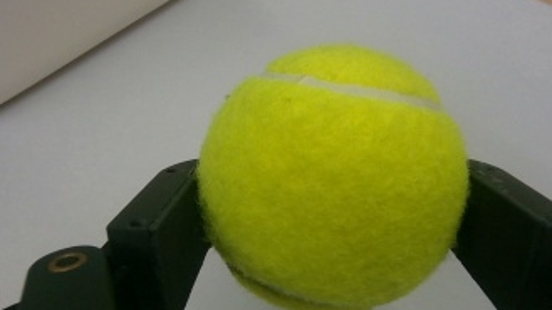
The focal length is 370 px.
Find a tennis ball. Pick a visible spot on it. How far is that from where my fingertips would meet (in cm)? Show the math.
Where the fingertips would meet: at (330, 212), depth ≈ 11.2 cm
Tennis ball: at (333, 163), depth ≈ 7.1 cm
Forward = object depth - fingertip depth = 7.1 - 11.2 = -4.1 cm
Right of the fingertips ≈ -0.3 cm
Down from the fingertips ≈ -1.2 cm
Total distance = sqrt(forward^2 + right^2 + down^2) = sqrt((-4.1)^2 + (-0.3)^2 + (-1.2)^2) = 4.3 cm
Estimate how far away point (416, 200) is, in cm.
7.5
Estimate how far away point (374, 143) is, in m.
0.072
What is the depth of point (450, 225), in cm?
8.3
